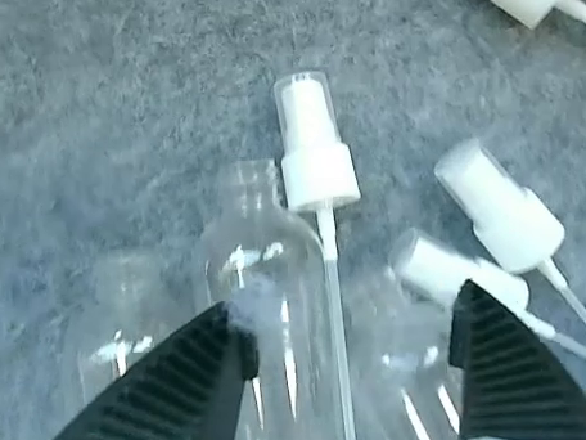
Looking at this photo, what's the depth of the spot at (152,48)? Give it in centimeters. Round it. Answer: 20 centimeters.
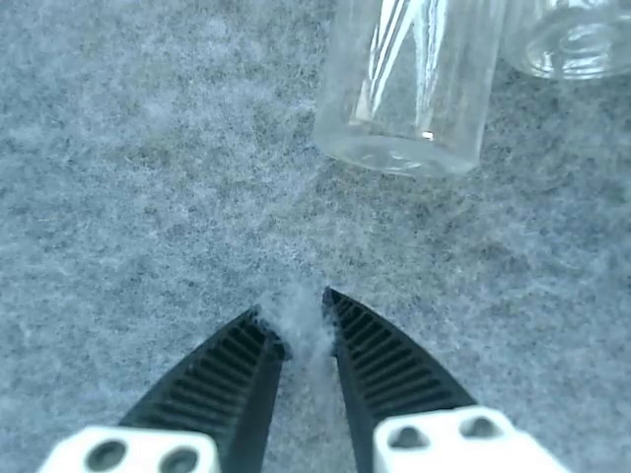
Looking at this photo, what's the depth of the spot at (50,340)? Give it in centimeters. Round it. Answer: 14 centimeters.
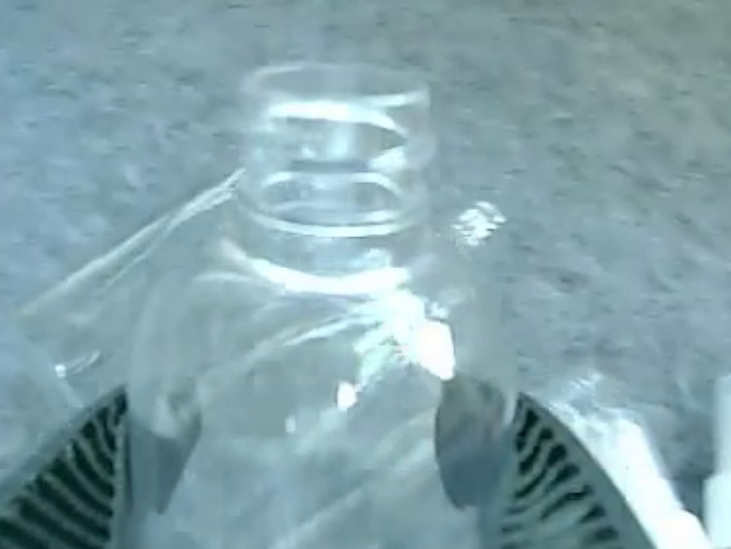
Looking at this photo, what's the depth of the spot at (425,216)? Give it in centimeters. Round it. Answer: 25 centimeters.
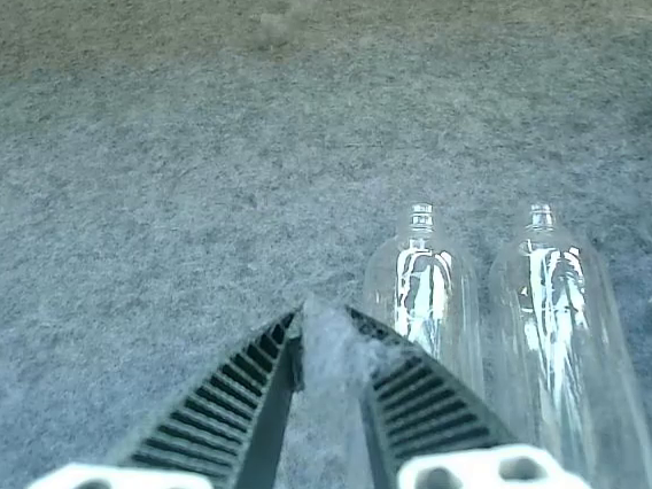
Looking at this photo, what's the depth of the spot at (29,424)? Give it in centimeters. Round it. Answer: 19 centimeters.
